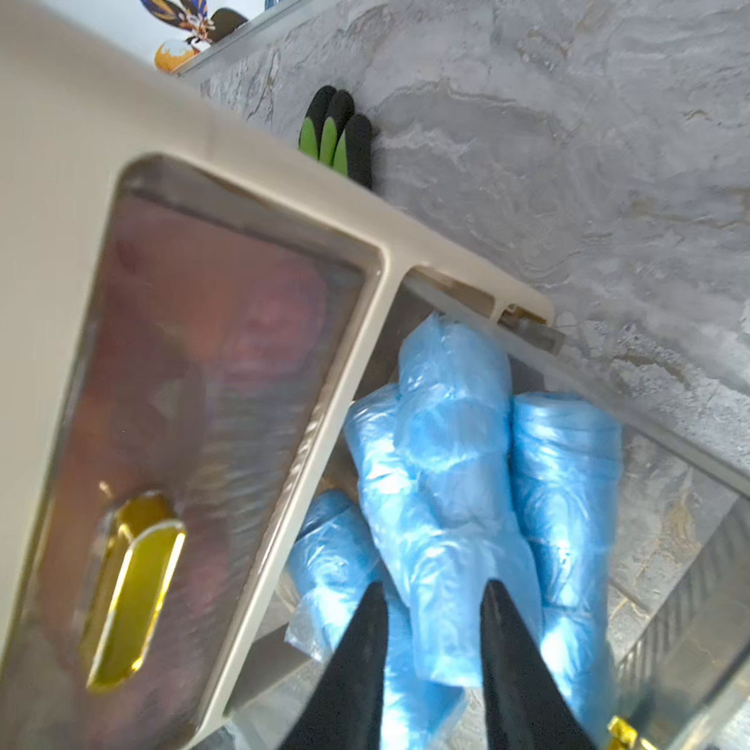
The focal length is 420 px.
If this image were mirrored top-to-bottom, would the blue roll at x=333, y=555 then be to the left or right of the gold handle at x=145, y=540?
Right
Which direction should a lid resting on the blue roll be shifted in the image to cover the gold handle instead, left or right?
Left
